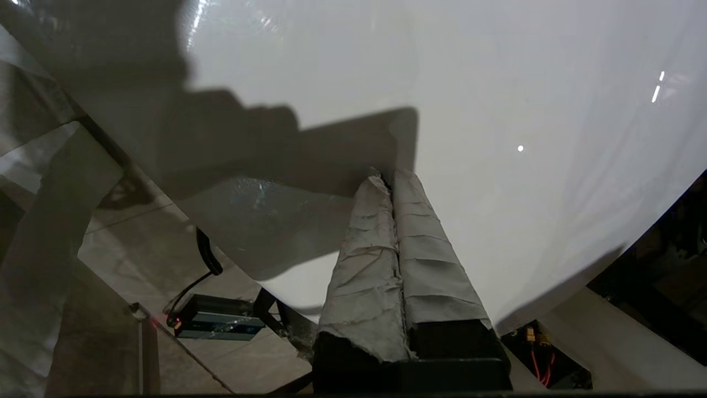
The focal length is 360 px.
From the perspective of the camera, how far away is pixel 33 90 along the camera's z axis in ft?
1.59

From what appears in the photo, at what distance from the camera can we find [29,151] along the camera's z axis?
0.51 metres

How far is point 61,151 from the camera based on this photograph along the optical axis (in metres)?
0.50

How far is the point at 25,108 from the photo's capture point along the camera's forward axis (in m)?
0.50

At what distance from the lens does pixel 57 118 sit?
0.52 m

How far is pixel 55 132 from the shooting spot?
52.1 centimetres

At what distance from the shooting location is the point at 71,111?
524 mm

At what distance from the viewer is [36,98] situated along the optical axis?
1.618ft
